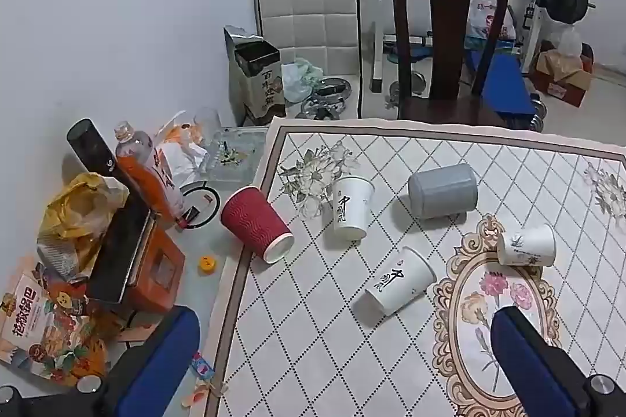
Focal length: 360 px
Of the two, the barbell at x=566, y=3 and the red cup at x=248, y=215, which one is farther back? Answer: barbell
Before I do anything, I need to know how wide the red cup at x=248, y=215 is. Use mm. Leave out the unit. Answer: 74
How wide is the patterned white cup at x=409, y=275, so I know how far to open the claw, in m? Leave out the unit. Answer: 0.065
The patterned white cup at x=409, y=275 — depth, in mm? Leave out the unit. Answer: 494
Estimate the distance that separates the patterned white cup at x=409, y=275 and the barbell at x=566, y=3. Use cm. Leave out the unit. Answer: 203.1
